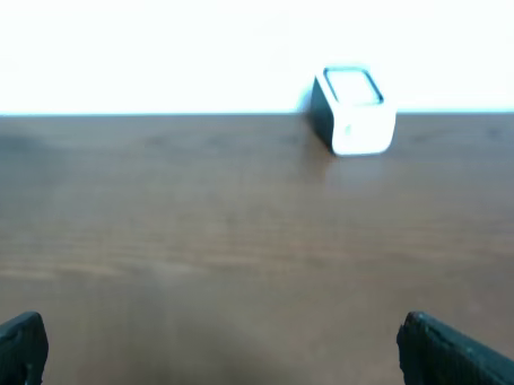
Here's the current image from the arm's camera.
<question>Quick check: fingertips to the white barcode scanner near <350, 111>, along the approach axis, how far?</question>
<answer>40.7 centimetres in the pointing direction.</answer>
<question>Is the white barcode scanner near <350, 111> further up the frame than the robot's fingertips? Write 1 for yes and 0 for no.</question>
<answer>1.</answer>
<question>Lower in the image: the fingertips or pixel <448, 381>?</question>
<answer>Pixel <448, 381> is lower in the image.</answer>
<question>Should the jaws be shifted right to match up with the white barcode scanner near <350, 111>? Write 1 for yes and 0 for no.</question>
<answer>1</answer>
